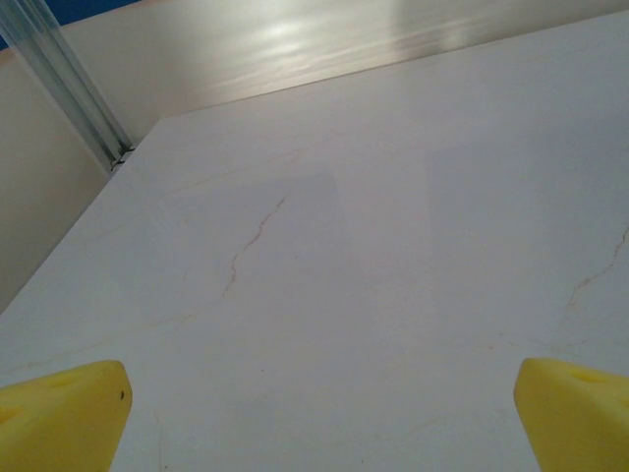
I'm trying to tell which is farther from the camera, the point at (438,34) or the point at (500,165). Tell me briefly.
Looks like the point at (438,34).
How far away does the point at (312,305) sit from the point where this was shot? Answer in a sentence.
Its depth is about 0.210 m.
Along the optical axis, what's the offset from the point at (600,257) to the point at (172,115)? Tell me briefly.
0.308 m, approximately.
